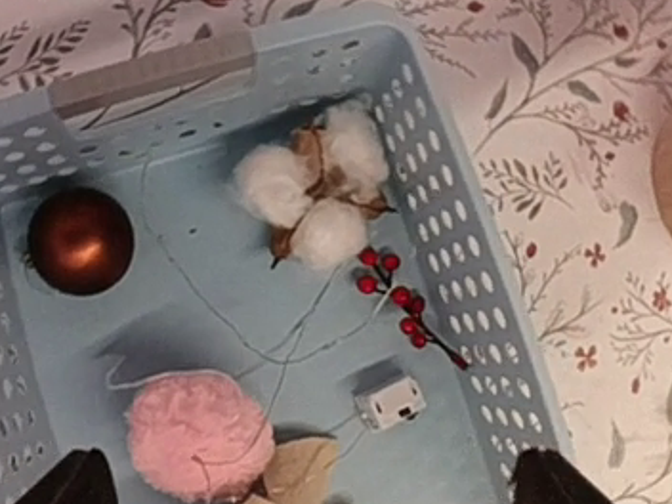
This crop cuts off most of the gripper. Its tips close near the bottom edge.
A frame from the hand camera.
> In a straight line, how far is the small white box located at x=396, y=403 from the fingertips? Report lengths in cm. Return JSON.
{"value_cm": 19.4}
